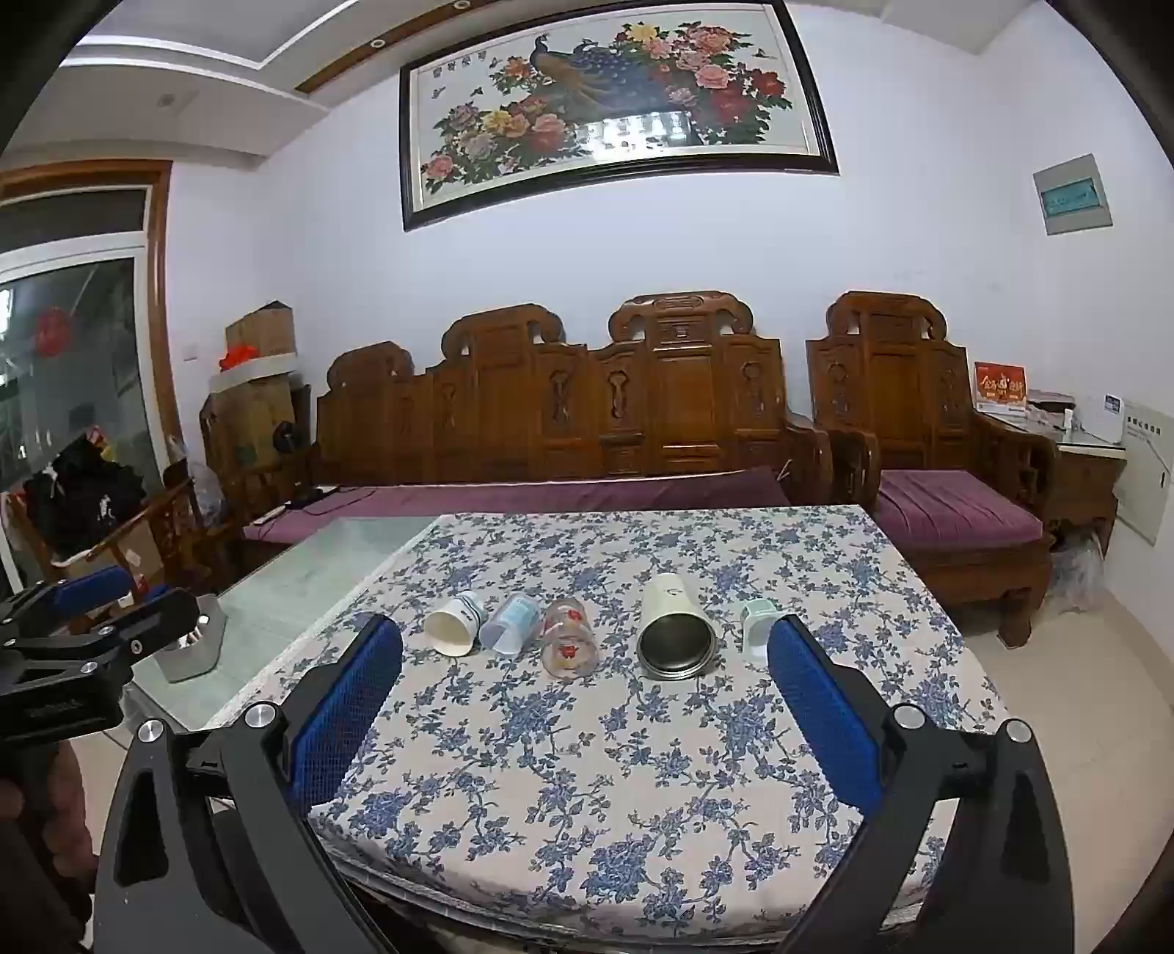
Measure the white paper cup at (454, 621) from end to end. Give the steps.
Actual size ≈ 6.9 cm
Endpoints: (443, 604), (472, 649)
Size in pixels = √((472 - 443)² + (649 - 604)²) = 54 px
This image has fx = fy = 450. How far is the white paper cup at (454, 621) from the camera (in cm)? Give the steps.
Depth = focal length × actual size / size in pixels = 450 × 6.9 / 54 = 57.5 cm
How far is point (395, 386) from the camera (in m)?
1.847
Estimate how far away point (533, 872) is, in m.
0.268
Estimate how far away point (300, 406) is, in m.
2.034
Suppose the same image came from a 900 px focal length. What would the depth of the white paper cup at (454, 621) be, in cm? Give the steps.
Depth = focal length × actual size / size in pixels = 900 × 6.9 / 54 = 115.0 cm
